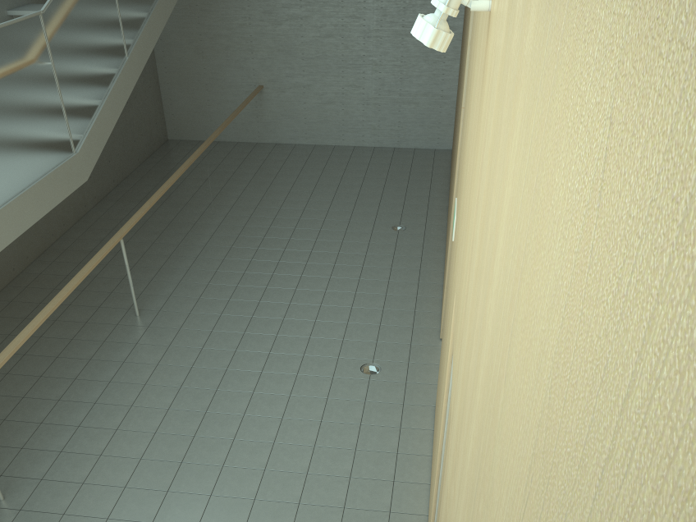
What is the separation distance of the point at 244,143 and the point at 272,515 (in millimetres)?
8663

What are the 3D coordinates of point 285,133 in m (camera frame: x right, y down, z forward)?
(-1.02, -1.97, 12.27)

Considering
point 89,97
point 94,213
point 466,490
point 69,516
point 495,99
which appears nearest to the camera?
point 466,490

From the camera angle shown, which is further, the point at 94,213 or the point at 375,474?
the point at 94,213

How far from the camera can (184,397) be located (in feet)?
19.2

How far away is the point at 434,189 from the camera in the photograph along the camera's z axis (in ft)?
34.1

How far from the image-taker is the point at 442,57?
37.7 feet

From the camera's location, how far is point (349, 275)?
7951mm

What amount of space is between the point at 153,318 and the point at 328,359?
76.3 inches

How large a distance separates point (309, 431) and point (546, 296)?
5035mm

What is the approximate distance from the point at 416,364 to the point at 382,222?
10.9 ft

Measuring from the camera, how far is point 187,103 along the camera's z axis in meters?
12.3

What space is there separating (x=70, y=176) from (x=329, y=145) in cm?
651

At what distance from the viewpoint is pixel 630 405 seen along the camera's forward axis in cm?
30

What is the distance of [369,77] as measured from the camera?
11752 mm

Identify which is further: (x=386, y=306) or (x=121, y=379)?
(x=386, y=306)

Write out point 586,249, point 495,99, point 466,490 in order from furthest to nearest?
point 495,99 → point 466,490 → point 586,249

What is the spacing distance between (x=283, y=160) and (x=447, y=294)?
23.5 feet

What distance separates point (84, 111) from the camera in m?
6.44

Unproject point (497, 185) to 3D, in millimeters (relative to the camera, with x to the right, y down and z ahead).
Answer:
(250, -120, 1244)

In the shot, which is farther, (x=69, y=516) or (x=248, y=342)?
(x=248, y=342)

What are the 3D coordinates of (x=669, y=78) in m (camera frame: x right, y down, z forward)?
(0.13, -0.07, 0.32)

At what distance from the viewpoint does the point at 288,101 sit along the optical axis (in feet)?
39.6
